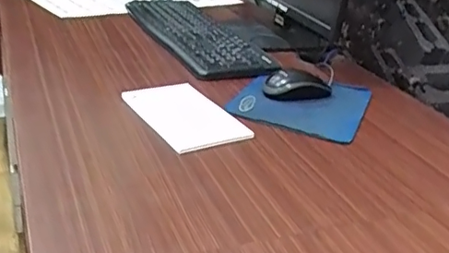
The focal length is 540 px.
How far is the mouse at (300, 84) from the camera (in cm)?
79.7
